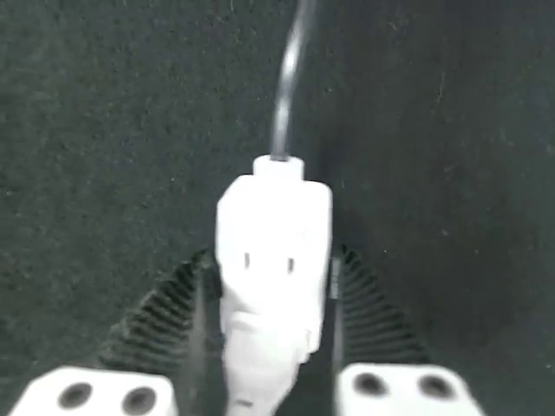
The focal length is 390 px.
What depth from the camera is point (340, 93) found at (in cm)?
13.0

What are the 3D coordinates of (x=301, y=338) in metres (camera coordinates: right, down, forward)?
(0.008, 0.040, 0.116)

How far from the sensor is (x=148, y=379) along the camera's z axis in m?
0.077

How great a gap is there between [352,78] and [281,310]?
0.255 ft

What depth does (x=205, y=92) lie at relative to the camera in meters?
0.122

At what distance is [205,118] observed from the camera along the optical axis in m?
0.123

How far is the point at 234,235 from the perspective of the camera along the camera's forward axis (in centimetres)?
11.3

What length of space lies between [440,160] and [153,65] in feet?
0.331

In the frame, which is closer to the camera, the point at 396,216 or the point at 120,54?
the point at 120,54

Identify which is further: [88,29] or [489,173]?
[489,173]

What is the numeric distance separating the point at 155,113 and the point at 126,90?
11 millimetres

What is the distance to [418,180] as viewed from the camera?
0.139 m

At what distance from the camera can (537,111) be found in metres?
0.146

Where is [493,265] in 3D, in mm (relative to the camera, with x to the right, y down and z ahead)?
(84, 24, 150)

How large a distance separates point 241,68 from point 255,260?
0.195 feet

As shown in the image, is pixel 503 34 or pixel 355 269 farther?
pixel 503 34

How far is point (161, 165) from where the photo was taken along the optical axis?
12.4cm

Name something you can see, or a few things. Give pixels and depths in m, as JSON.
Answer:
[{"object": "white cabled two-slot socket", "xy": [273, 221], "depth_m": 0.111}]
